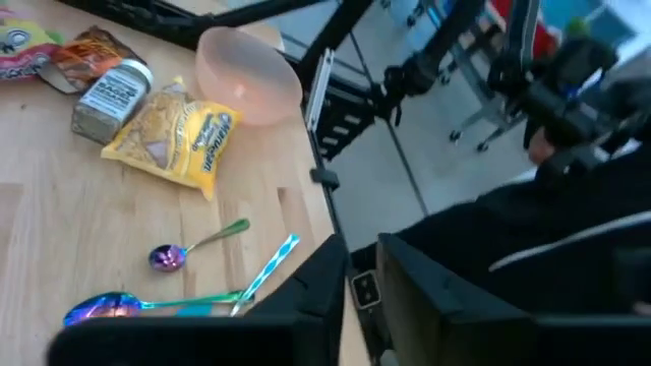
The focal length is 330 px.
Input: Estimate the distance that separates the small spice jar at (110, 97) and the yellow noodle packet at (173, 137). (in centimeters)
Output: 7.7
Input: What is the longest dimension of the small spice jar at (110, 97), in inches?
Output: 4.6
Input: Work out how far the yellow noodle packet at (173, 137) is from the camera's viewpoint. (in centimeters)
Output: 37.7
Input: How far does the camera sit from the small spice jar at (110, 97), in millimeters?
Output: 358
